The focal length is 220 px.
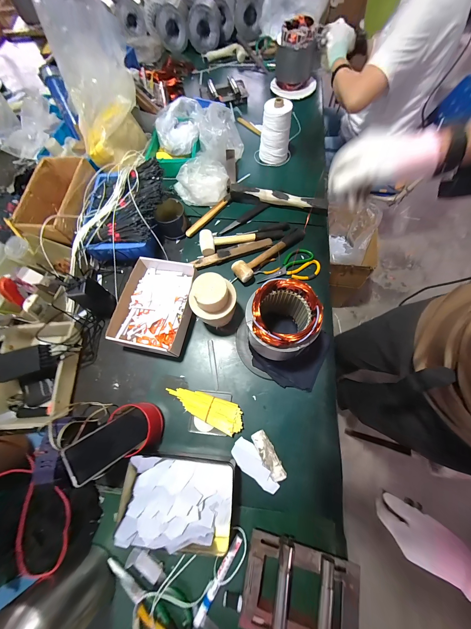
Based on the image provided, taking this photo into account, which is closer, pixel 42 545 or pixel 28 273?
pixel 42 545

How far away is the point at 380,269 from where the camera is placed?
58.77 inches

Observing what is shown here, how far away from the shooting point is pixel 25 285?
1.940 feet

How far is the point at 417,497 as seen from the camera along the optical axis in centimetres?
97.5

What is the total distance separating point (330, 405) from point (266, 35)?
1.764 m

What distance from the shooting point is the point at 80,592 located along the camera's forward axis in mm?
380

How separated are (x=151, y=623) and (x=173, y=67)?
202.4cm

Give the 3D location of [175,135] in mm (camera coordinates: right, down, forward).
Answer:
(-216, -641, 781)

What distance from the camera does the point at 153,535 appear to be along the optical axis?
0.406m

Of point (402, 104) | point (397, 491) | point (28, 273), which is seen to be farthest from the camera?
point (397, 491)

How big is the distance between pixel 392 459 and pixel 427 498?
0.167 meters

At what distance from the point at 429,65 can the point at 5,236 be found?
5.382 ft

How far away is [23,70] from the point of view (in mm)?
1411

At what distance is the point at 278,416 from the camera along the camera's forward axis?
0.523 metres

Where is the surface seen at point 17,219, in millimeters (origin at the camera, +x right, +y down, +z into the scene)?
(-611, -264, 610)

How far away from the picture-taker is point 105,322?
2.113ft

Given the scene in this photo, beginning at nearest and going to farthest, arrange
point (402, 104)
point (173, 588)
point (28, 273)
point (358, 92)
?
point (173, 588) < point (28, 273) < point (358, 92) < point (402, 104)

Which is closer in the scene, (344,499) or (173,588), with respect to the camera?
(173,588)

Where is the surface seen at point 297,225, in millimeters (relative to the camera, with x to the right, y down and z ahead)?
(203, -293, 717)

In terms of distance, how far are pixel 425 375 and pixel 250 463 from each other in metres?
0.380

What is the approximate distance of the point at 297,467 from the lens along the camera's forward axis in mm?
481

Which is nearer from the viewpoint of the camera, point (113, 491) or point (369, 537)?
point (113, 491)

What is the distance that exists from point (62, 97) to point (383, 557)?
219.1cm
